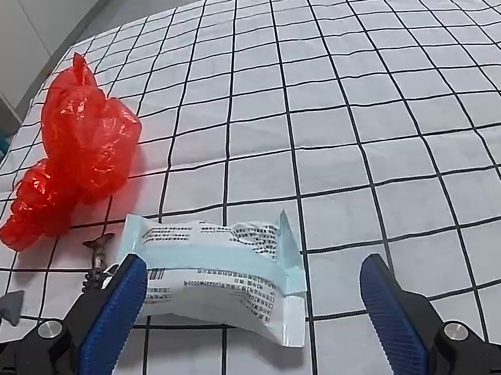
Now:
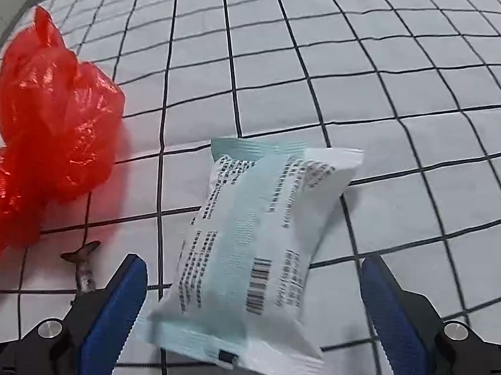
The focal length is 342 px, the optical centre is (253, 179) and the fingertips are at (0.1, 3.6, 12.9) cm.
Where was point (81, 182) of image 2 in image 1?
[102, 185]
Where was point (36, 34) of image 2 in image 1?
[74, 74]
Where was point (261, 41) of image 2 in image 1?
[257, 82]
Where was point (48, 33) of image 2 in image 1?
[83, 74]
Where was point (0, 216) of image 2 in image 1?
[39, 207]
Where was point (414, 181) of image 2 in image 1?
[364, 194]
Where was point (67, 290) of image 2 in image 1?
[85, 269]
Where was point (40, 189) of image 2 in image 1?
[72, 192]
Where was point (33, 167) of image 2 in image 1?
[67, 173]
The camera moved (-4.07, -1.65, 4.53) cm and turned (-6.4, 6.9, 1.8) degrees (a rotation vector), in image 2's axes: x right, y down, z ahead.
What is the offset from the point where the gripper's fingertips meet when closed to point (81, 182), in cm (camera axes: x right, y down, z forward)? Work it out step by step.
In image 1: (102, 185)
Lens distortion: significant, but it mostly cancels in the depth
Without the rotation = (102, 185) rotated by (6.4, -6.9, -1.8) degrees = (49, 152)
Disparity in x = 49 - 81 = -32 px
Pixels from centre = 49 - 253 = -204 px
Depth = (focal length * move right - pixels from centre * move ahead) / disparity = (342 * (-4.07) - (-204) * 4.53) / (-32) = (-1391.94 - (-924.12)) / (-32) = -467.82 / (-32) = 14.6 cm
Right of the camera ~ -8.0 cm
Down from the camera ~ 0.1 cm
From the fingertips = (right, down, depth) - fingertips = (-8.0, 0.1, 14.6) - (0.1, 3.6, 12.9) = (-8.1, -3.5, 1.7) cm
Between the fingers? no
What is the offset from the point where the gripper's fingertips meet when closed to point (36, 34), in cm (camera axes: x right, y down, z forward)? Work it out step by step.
In image 1: (74, 74)
Lens distortion: too large to triangulate
Estimated depth ~ 14.7 cm
Right of the camera ~ -11.8 cm
Down from the camera ~ -7.9 cm
From the fingertips = (right, down, depth) - fingertips = (-11.8, -7.9, 14.7) - (0.1, 3.6, 12.9) = (-11.9, -11.5, 1.8) cm
Between the fingers? no
